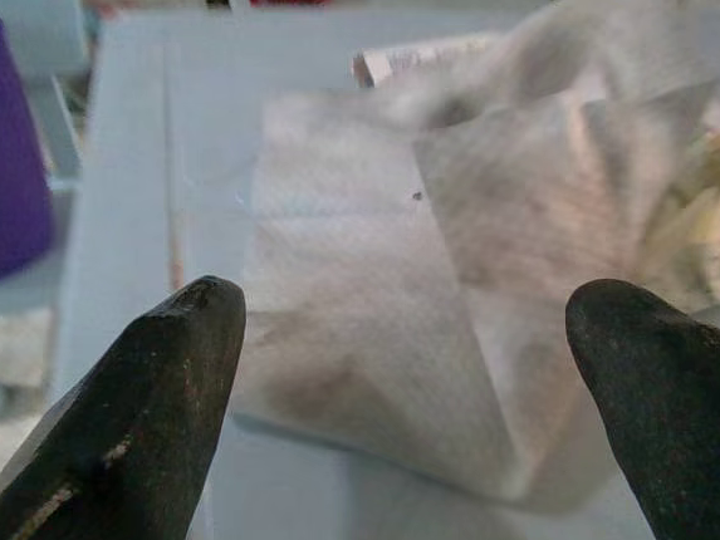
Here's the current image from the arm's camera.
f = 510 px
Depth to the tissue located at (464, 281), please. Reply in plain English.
It's about 0.133 m away.

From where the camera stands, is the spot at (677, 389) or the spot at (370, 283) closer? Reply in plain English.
The spot at (677, 389), I think.

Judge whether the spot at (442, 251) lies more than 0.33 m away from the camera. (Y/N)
N

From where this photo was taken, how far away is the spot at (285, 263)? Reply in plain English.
The camera is 0.152 m from the spot at (285, 263).

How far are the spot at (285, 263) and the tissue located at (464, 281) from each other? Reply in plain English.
It's about 0.053 m.

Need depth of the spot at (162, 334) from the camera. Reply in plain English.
The camera is 0.073 m from the spot at (162, 334).

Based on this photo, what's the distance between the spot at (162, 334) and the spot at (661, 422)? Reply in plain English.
It's about 0.072 m.

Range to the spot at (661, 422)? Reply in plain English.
I'd estimate 0.072 m.

